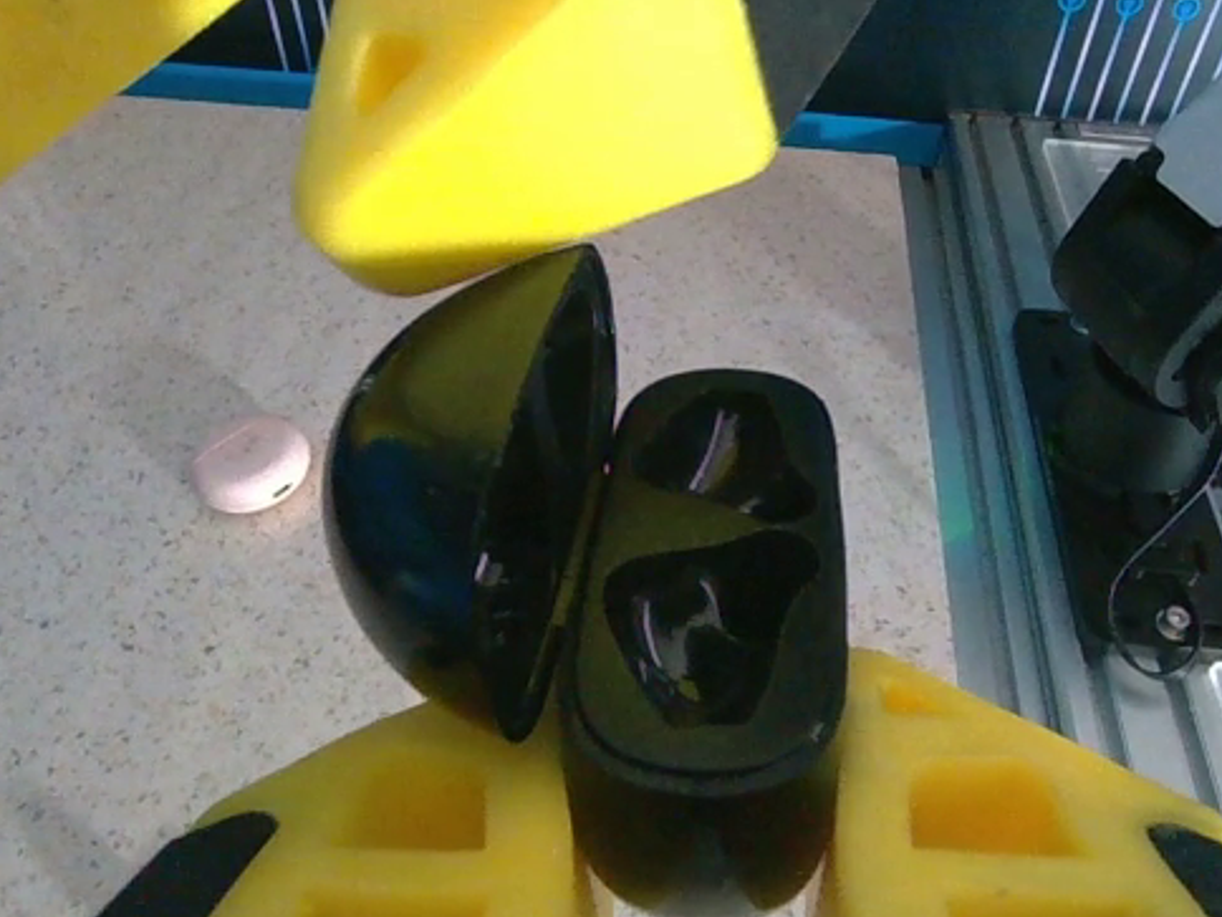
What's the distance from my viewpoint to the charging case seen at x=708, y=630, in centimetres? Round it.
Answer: 8
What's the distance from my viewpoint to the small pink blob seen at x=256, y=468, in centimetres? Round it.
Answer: 42
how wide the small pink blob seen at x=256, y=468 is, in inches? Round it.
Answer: 2
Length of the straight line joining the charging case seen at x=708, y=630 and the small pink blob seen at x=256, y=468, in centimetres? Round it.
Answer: 39
